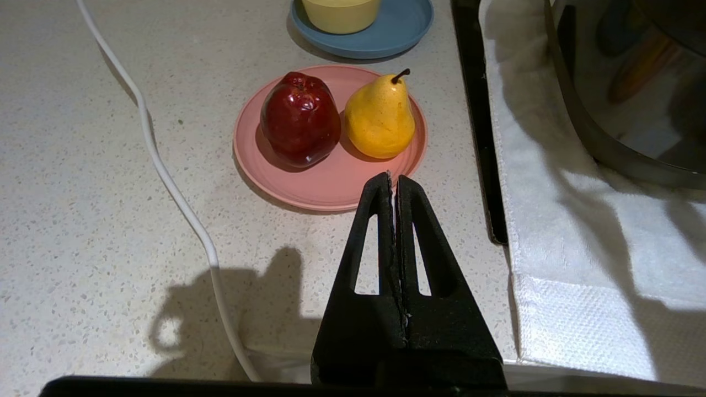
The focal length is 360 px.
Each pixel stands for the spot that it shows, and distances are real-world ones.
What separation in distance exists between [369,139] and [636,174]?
9.86 inches

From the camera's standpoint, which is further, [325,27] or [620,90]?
[325,27]

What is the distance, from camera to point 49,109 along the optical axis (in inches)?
14.95

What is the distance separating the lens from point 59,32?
1.458 ft

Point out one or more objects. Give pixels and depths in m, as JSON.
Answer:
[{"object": "flat pink plate", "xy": [331, 182], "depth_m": 0.335}, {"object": "red apple", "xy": [300, 118], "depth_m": 0.287}]

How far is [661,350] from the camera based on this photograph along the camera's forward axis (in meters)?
0.263

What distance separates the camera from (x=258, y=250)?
0.301 metres

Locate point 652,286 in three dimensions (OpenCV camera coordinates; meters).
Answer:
(0.245, 0.066, 0.288)

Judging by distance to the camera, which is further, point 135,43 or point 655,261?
point 135,43

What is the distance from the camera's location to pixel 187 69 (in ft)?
1.363

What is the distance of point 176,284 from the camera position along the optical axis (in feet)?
0.933

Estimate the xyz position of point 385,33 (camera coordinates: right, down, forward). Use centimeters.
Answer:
(4.2, -21.5, 44.6)

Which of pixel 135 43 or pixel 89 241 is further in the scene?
pixel 135 43

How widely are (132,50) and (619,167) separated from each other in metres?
0.549

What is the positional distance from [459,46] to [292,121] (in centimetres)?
28.8

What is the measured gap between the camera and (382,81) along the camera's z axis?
300 mm

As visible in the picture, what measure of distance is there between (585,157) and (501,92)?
0.111 meters

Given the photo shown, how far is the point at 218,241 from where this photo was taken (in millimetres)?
305
